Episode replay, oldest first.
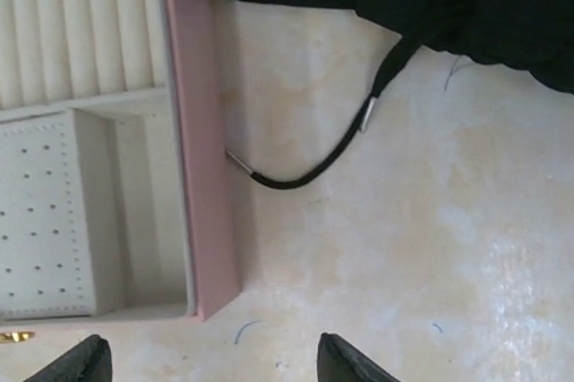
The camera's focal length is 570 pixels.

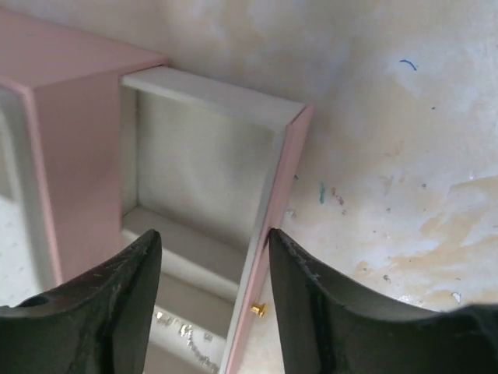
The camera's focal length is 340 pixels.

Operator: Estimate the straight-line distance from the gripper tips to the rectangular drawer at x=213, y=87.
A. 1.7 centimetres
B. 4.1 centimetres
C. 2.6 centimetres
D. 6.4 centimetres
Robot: D
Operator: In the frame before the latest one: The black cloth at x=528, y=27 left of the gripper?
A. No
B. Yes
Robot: A
